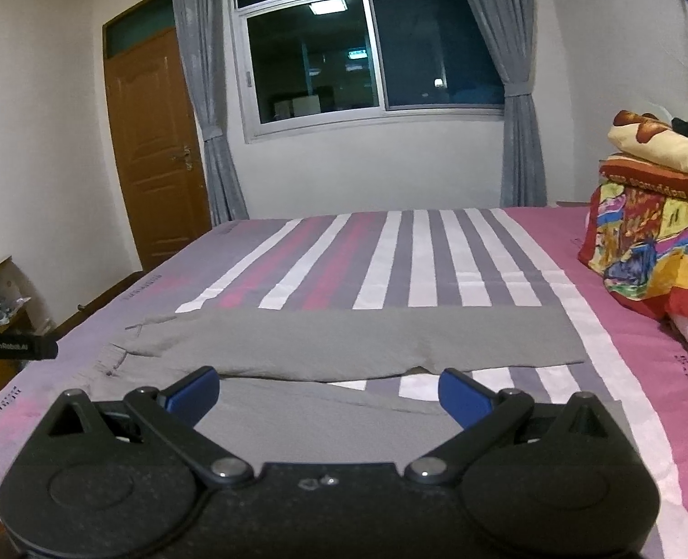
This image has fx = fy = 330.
The depth of point (x=79, y=167) is 1.78 m.
The depth of point (x=328, y=144) is 1.89 m.
The depth of point (x=144, y=257) is 2.36 m.
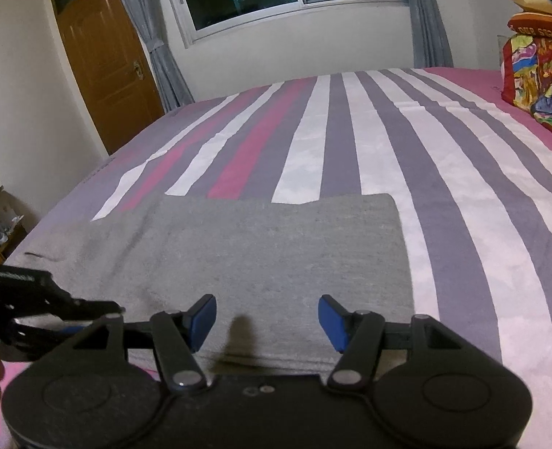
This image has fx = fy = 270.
The depth of point (x=291, y=280) is 0.21 m.
The depth of point (x=363, y=142) is 0.39 m.
The depth of point (x=163, y=326) is 0.08 m.
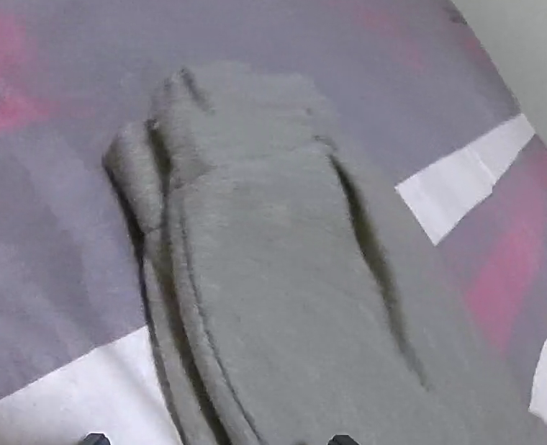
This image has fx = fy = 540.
The depth of point (x=75, y=88) is 0.19 m.
The depth of point (x=234, y=201) is 0.20 m.
The depth of point (x=535, y=98) is 1.66 m.
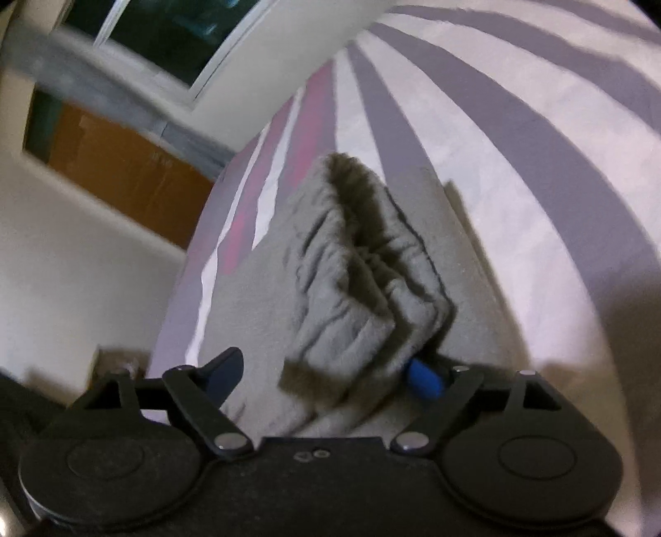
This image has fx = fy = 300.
The depth of point (x=84, y=252) is 1.85 m.
The depth of point (x=150, y=502) is 0.04 m.
The depth of point (x=144, y=269) is 2.23 m.
